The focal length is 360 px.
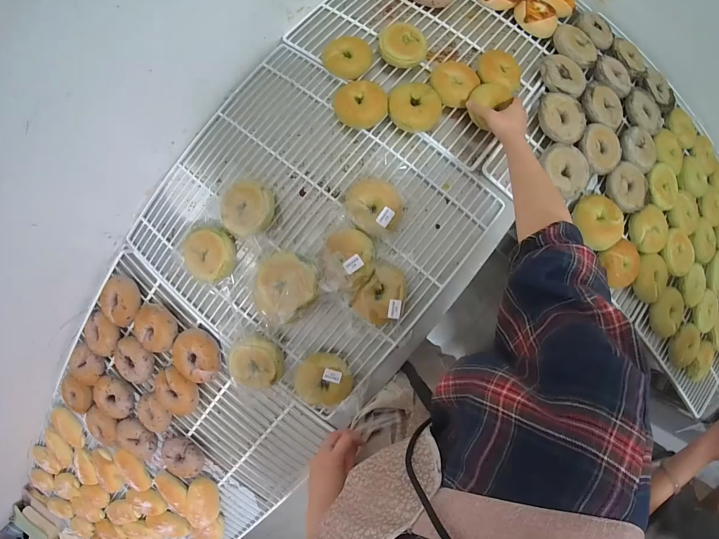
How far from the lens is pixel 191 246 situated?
600 millimetres

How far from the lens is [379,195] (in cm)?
59.9

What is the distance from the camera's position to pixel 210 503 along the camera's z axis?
0.618 m

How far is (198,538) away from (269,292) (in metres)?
0.620

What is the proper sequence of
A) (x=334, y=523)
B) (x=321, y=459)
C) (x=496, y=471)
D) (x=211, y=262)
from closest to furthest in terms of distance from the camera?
(x=496, y=471) → (x=334, y=523) → (x=321, y=459) → (x=211, y=262)

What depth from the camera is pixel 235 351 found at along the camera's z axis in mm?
591

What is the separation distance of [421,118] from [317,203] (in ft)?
0.785

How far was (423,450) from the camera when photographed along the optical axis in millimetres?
305

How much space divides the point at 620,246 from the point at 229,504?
97.9 cm

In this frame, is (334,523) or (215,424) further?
(215,424)

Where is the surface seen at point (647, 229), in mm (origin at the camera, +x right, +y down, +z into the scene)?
(596, -82, 573)

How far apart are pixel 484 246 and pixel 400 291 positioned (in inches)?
7.11

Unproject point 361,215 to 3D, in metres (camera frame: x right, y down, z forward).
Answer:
(0.003, -0.085, 0.569)

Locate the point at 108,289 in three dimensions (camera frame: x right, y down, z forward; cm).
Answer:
(-50.5, 4.2, 60.5)

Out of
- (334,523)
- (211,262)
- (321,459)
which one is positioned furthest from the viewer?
(211,262)

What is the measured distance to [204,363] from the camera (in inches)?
23.44

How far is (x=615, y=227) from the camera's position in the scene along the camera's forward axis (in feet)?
1.824

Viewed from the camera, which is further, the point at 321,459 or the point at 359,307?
the point at 359,307

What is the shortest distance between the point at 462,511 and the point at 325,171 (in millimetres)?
571

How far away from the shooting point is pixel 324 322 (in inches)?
24.50

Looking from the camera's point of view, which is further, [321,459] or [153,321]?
[153,321]

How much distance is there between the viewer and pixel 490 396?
25.0cm

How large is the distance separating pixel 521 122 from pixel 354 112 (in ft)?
0.937
